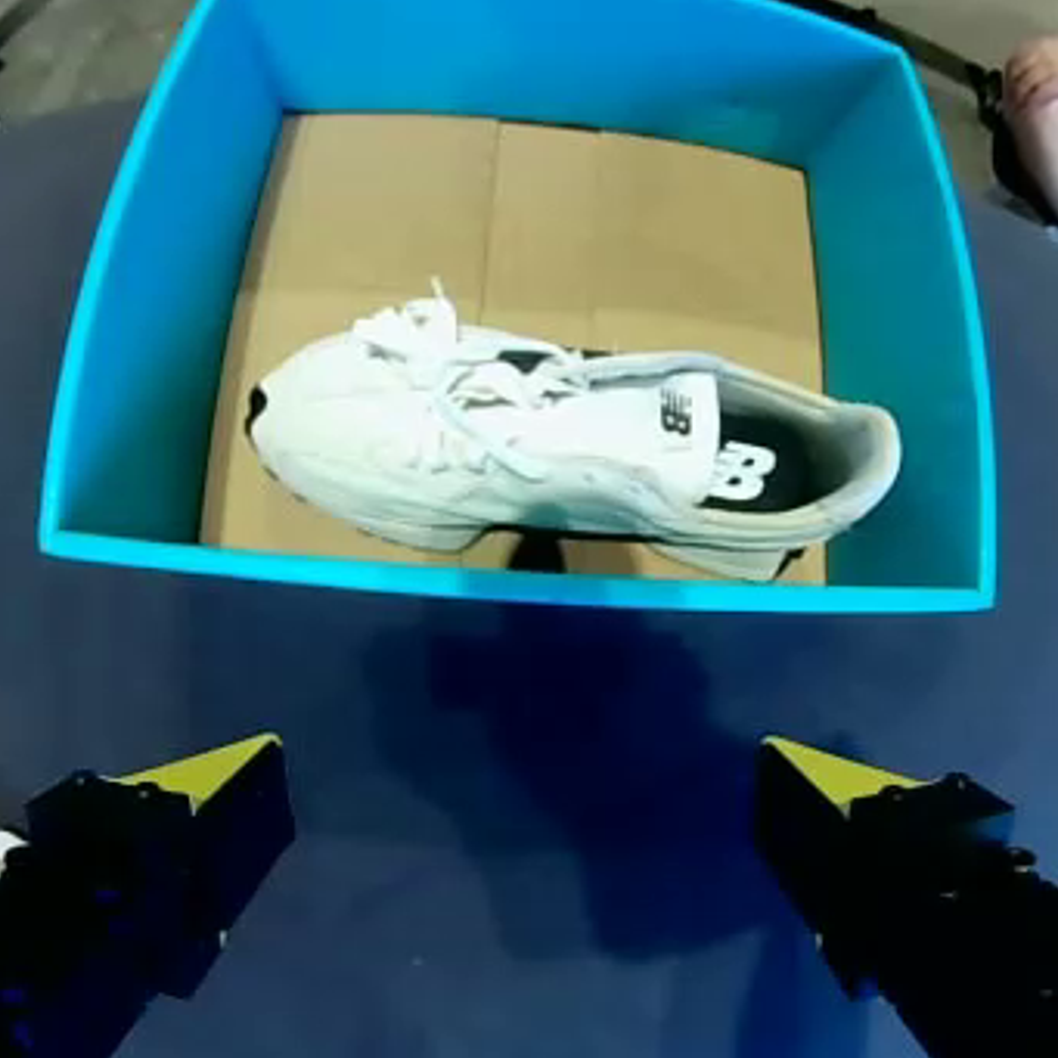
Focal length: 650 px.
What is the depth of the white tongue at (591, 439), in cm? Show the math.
Actual span ~ 7.5 cm
Endpoints: (519, 439), (718, 439)
Span in the image = 718 - 519 = 199 px
Distance = focal length * actual span / span in the image = 650 * 7.5 / 199 = 24.5 cm
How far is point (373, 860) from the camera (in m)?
0.320
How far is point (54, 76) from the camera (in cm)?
115.3
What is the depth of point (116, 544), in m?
0.192
